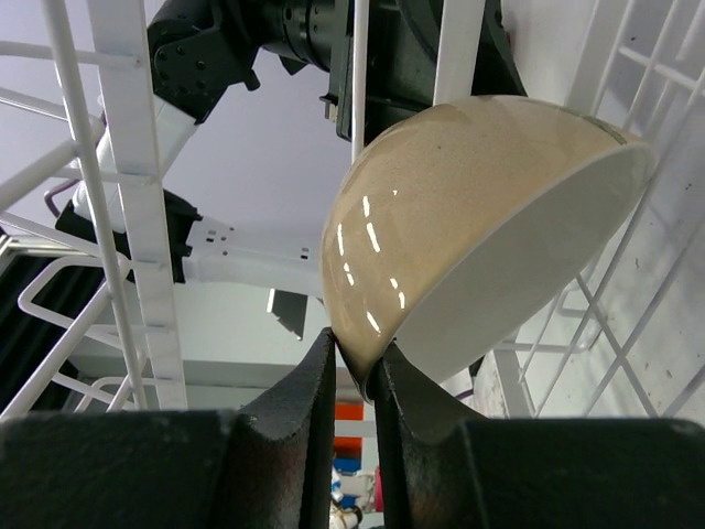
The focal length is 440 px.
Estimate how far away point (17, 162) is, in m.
0.811
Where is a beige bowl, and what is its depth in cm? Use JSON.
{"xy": [463, 220], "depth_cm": 9.3}
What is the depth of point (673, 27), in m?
0.195
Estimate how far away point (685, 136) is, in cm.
18.5
